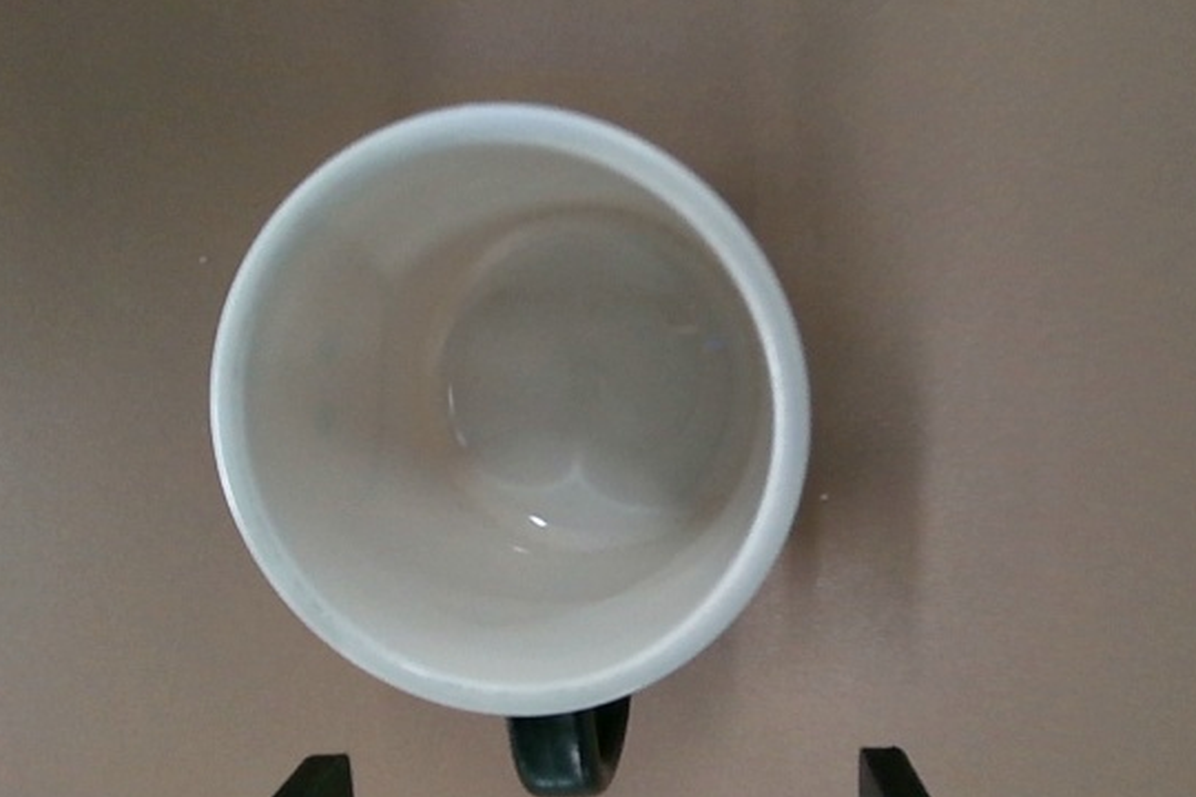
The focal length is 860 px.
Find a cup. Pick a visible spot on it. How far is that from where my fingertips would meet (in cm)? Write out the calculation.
Where the fingertips would meet: at (608, 762), depth ≈ 16.4 cm
Cup: at (510, 379), depth ≈ 22.0 cm
Ahead = object depth − fingertip depth = 22.0 − 16.4 = 5.6 cm
Right of the fingertips ≈ -2.9 cm
Down from the fingertips ≈ -7.8 cm
Total distance = √(ahead² + right² + down²) = √(5.6² + (-2.9)² + (-7.8)²) = 10.0 cm
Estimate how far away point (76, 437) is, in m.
0.233
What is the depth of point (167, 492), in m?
0.233
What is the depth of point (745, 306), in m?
0.212
